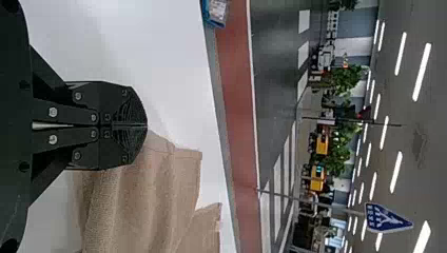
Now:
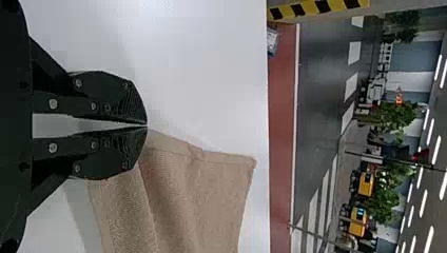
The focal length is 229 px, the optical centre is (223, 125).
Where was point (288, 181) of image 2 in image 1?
[252, 150]
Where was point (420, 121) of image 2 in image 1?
[363, 83]
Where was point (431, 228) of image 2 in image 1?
[375, 174]
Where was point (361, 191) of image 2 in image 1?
[318, 151]
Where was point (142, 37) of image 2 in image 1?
out of view
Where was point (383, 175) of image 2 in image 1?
[336, 134]
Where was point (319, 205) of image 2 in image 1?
[283, 168]
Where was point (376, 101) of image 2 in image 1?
[327, 68]
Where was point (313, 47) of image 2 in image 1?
[265, 17]
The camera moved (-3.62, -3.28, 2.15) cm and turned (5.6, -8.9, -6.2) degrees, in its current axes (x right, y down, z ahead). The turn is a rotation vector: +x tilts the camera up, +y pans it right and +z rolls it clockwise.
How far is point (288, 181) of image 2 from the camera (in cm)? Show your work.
In image 1: (252, 150)
Lens distortion: small
Corrected for the turn = (252, 150) rotated by (-5.6, 8.9, 6.2) degrees = (286, 179)
Shift in x = 286 - 288 = -2 px, too small to triangulate
Depth ≈ 325.0 cm
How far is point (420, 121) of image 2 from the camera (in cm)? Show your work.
In image 1: (363, 83)
Lens distortion: small
Corrected for the turn = (363, 83) rotated by (-5.6, 8.9, 6.2) degrees = (419, 121)
Shift in x = 419 - 420 = -1 px, too small to triangulate
Depth ≈ 974.3 cm
